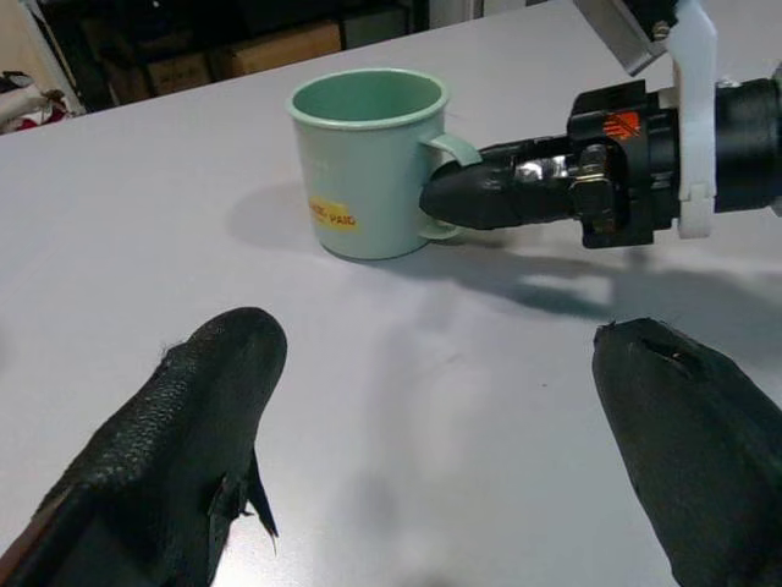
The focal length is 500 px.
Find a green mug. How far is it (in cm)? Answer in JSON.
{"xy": [373, 140], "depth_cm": 23.5}
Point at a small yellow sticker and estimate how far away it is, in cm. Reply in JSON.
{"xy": [332, 214], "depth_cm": 26.9}
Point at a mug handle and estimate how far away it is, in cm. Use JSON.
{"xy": [457, 147], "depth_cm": 24.1}
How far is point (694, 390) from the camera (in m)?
0.070
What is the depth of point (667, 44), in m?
0.172
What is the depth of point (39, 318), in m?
0.264
